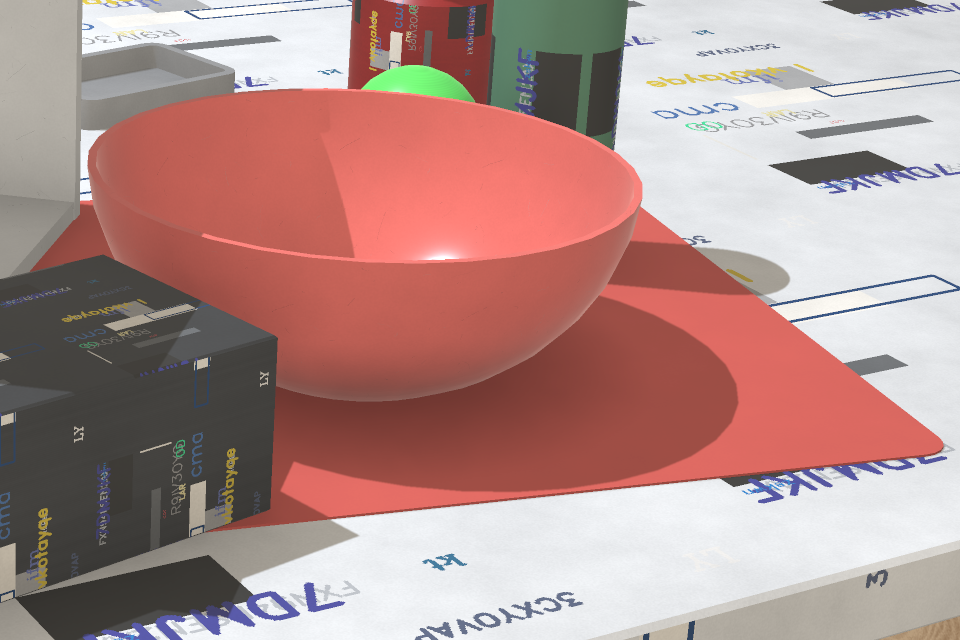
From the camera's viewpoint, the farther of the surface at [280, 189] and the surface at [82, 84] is the surface at [82, 84].
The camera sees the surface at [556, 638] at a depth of 710 mm.
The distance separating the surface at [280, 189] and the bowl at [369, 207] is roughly 36 mm.
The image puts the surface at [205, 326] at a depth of 753 mm.
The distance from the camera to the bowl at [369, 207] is 961 mm.
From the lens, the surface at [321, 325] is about 795 mm away.
